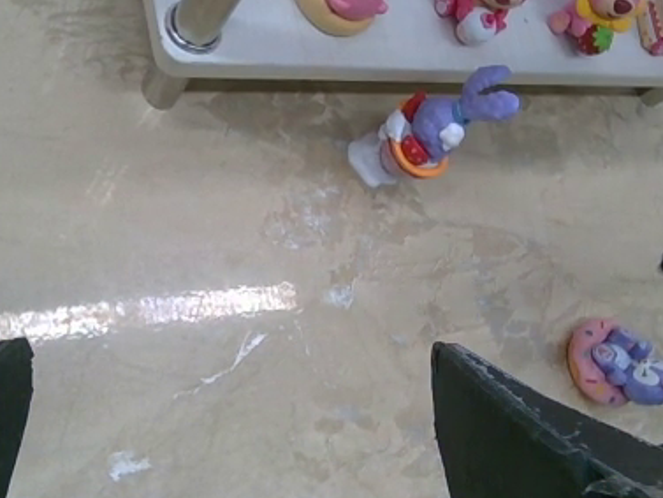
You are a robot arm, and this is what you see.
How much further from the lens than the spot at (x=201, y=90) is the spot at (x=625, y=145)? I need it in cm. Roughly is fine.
19 cm.
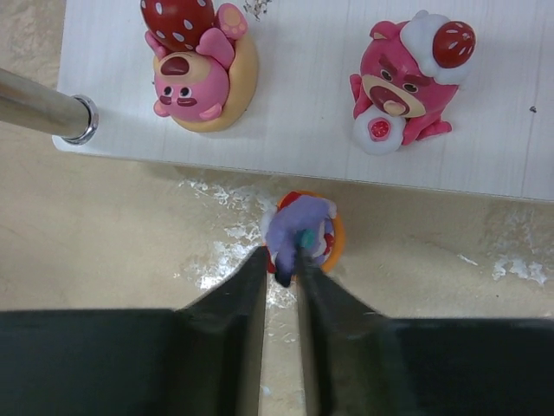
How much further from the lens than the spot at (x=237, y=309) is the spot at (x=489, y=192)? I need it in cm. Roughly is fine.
7 cm.
